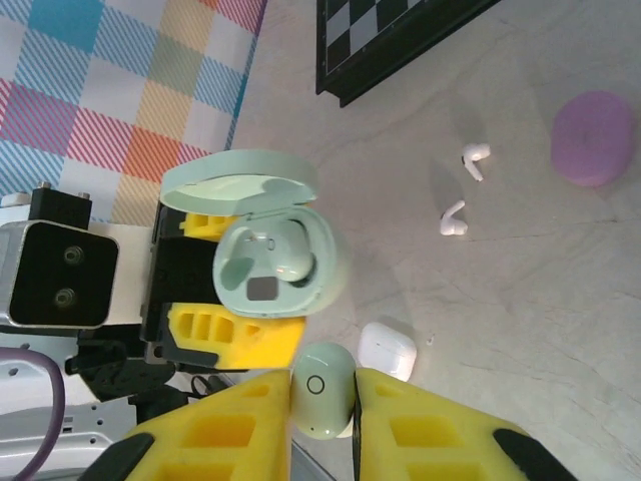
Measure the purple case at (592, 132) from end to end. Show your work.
Real size ≈ 6.0 cm
Endpoints: (590, 185), (594, 91)
Apparent size = √((594 − 590)² + (185 − 91)²) = 94 px
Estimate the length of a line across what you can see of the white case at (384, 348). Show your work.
Real size ≈ 5.4 cm
Endpoints: (360, 340), (415, 359)
Apparent size = √((415 − 360)² + (359 − 340)²) = 58 px
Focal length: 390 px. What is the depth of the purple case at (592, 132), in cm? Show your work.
Depth = focal length × real size ÷ apparent size = 390 × 6.0 ÷ 94 = 24.9 cm
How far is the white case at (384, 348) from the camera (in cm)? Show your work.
Depth = focal length × real size ÷ apparent size = 390 × 5.4 ÷ 58 = 36.3 cm
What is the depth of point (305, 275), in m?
0.13
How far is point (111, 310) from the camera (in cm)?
18.9
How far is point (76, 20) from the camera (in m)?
0.63
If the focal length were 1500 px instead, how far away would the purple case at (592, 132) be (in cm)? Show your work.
Depth = focal length × real size ÷ apparent size = 1500 × 6.0 ÷ 94 = 95.7 cm
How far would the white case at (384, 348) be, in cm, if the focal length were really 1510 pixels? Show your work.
Depth = focal length × real size ÷ apparent size = 1510 × 5.4 ÷ 58 = 140.6 cm
